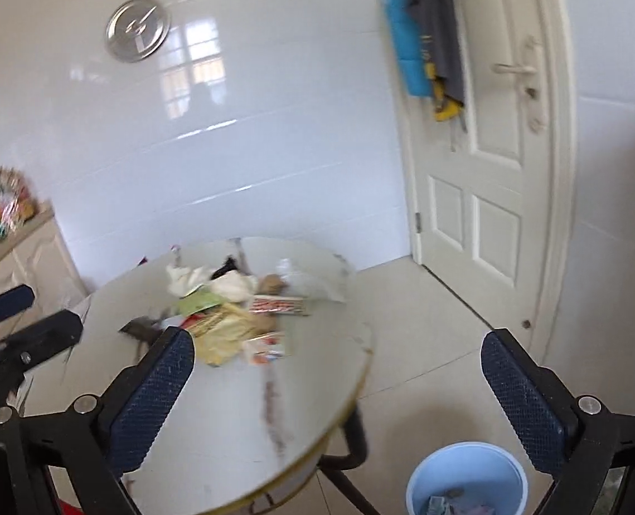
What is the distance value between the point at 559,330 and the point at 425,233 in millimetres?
880

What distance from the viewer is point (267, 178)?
4.950 feet

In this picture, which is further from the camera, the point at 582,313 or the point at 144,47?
the point at 144,47

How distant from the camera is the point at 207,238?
1.553m

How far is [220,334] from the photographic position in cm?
39.1

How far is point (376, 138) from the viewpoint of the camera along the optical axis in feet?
5.063

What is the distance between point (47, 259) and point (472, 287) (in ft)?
6.138

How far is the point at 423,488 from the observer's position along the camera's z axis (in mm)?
644

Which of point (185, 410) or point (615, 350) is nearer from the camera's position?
point (185, 410)

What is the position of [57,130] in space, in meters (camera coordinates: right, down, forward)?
(-1.197, -0.550, 1.160)

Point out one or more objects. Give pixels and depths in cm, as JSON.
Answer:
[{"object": "blue bin", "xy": [466, 493], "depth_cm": 67.3}]

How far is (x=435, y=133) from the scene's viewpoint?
1.231 metres

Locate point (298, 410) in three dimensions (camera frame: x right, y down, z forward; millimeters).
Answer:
(-19, 143, 300)

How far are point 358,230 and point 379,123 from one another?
0.544 m

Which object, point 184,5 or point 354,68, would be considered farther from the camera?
point 354,68

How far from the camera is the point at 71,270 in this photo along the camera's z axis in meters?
1.393

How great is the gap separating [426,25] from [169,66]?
3.398 ft

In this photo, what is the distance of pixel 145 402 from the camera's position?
74mm
